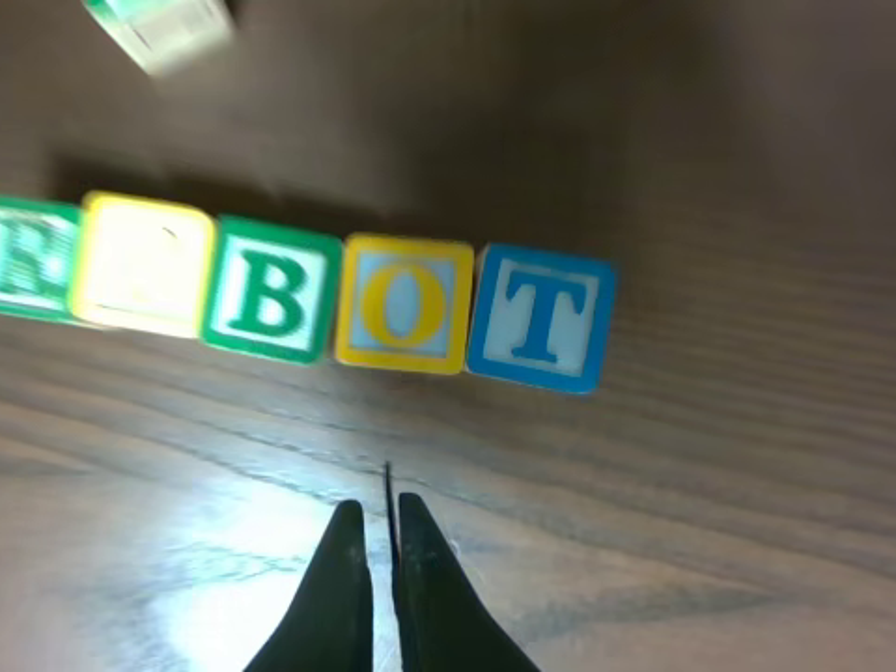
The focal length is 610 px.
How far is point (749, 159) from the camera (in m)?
0.164
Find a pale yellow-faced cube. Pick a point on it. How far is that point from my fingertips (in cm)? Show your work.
Where the fingertips would meet: at (364, 556), depth ≈ 9.5 cm
Pale yellow-faced cube: at (140, 282), depth ≈ 14.2 cm
Ahead = object depth - fingertip depth = 14.2 - 9.5 = 4.7 cm
Right of the fingertips ≈ -5.2 cm
Down from the fingertips ≈ -4.7 cm
Distance = sqrt(ahead^2 + right^2 + down^2) = sqrt(4.7^2 + (-5.2)^2 + (-4.7)^2) = 8.4 cm
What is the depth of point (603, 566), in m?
0.166
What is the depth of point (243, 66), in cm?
17.1
